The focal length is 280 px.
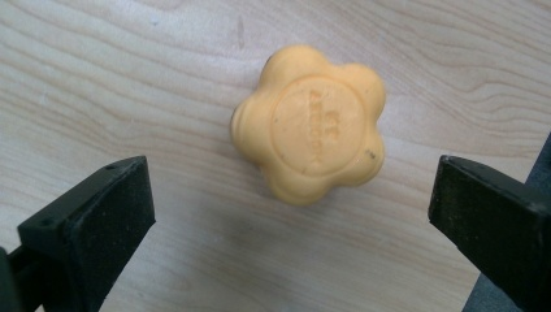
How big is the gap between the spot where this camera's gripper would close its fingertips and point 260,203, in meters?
0.04

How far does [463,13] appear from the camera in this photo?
14.2 centimetres

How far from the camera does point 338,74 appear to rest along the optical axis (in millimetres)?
107

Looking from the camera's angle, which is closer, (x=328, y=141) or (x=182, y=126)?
(x=328, y=141)

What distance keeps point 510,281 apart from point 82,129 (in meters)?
0.16

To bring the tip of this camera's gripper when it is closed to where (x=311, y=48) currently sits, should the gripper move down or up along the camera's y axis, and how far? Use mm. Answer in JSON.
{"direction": "up", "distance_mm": 48}

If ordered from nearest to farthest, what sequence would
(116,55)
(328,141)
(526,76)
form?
(328,141) < (116,55) < (526,76)

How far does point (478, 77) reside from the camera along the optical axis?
146 millimetres

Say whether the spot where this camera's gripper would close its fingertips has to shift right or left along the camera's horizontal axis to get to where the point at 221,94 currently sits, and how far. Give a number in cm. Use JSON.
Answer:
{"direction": "left", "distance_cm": 3.4}

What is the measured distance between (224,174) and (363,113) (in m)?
0.07

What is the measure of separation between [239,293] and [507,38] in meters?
0.19

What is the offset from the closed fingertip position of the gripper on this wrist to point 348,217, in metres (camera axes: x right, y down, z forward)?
(0.029, 0.025, 0.033)

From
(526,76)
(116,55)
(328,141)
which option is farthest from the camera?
(526,76)

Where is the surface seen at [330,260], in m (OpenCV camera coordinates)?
(0.029, 0.055, 0.146)

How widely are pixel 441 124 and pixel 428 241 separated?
0.06 metres

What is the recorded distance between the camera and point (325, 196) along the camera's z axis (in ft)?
0.47

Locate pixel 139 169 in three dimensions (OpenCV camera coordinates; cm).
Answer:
(-3.5, 0.4, 7.2)

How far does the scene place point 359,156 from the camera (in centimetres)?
10.8

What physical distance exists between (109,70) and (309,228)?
0.397 feet

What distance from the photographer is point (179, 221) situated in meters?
0.14

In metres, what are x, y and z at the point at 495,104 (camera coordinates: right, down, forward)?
(0.117, -0.027, 0.149)

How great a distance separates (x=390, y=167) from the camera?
14.6cm

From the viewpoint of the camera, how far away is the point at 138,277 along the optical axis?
137mm

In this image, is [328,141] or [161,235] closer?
[328,141]

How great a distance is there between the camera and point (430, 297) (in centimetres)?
15.4

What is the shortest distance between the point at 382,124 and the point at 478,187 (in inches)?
3.02
